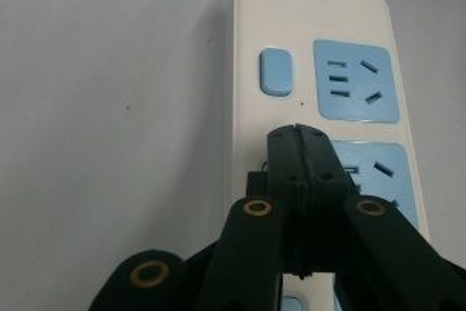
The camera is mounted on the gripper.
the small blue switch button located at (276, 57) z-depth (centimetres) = 12.5
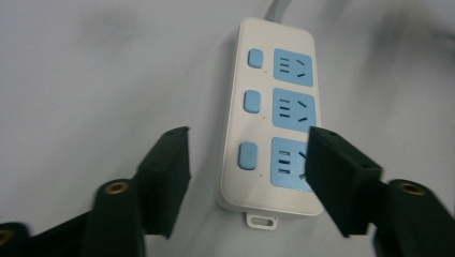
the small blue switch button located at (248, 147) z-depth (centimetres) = 15.6
